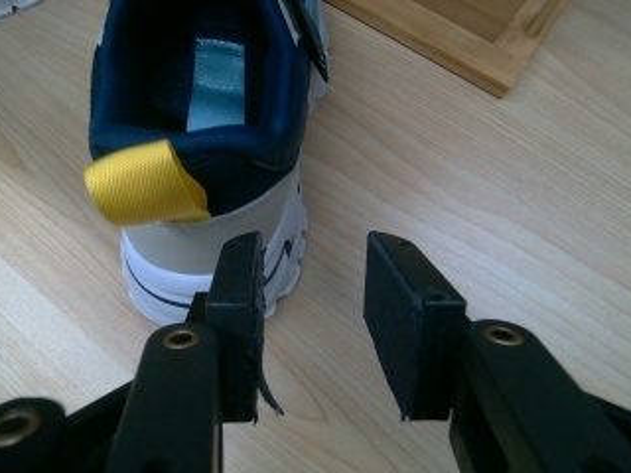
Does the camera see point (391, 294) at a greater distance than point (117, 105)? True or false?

false

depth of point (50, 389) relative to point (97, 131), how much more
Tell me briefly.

0.068 metres, approximately.

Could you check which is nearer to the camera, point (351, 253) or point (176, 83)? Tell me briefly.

Point (176, 83) is the nearer one.

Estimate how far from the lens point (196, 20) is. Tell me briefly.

It's roughly 0.171 metres from the lens.

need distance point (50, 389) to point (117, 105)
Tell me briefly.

Straight line: 0.130 metres.

